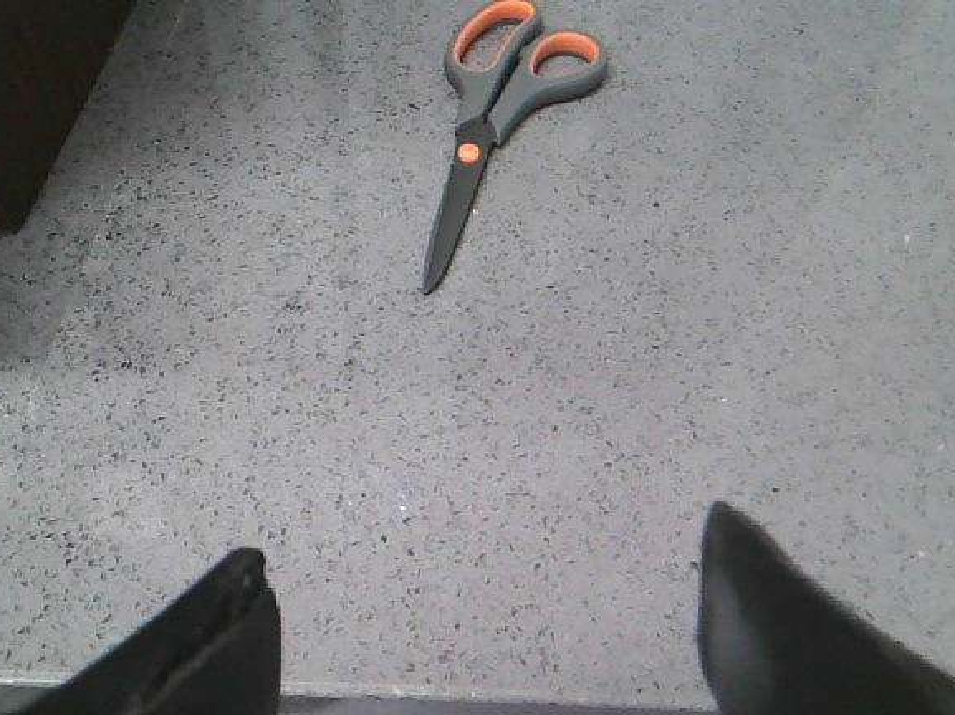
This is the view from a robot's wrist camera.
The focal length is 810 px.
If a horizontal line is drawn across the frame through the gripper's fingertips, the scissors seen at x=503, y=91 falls above it.
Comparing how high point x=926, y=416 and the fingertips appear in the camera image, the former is higher.
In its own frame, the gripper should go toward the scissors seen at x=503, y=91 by 0.007 meters to the right and 0.062 meters up.
